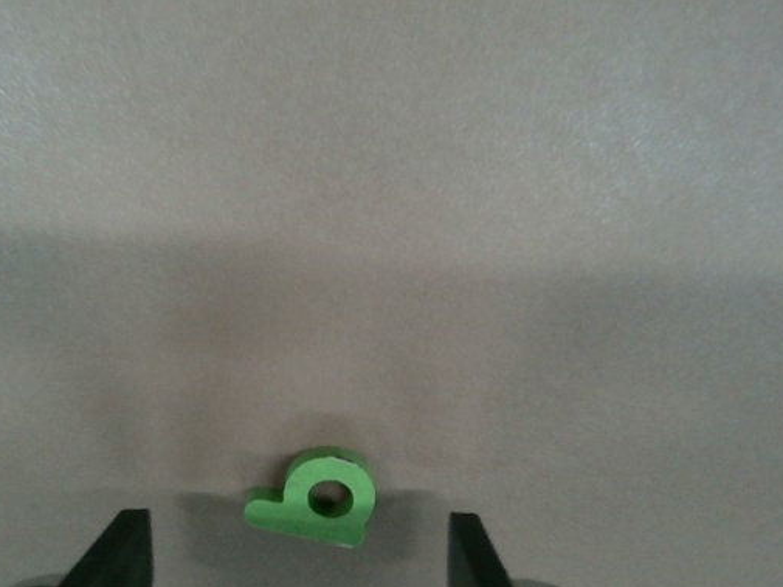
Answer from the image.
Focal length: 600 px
- Fingertips: closer than 0.7 centimetres to the small bright-green lowercase letter @ (x=318, y=501)? Yes or no?
- no
